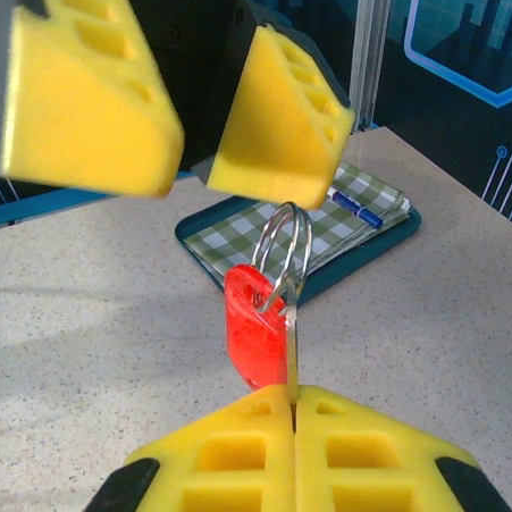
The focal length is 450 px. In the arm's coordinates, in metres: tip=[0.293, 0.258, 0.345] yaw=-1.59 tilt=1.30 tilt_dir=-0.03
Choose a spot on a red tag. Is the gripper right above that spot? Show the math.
Red tag: at (256, 335)
Where the gripper would land: (295, 409)
Gap right in the image ≈ -0.009 m
Gap up in the image ≈ 0.016 m
Image right, in the arm's axes = (cos(yaw), sin(yaw)) = (cos(-1.59), sin(-1.59)) = (-0.019, -1.000)
Image up, in the arm's axes = (-sin(yaw), cos(yaw)) = (1.000, -0.019)
Move = gap right × image right + gap up × image up = -0.009 × (-0.019, -1.000) + 0.016 × (1.000, -0.019) = (0.016, 0.009) m
Target = tip + move = (0.293, 0.258) + (0.016, 0.009) = (0.309, 0.267) m
Distance to move = √(0.016² + 0.009²) = 0.018 m
Lined up (within 0.02 m)? 0.018 < 0.02, so yes
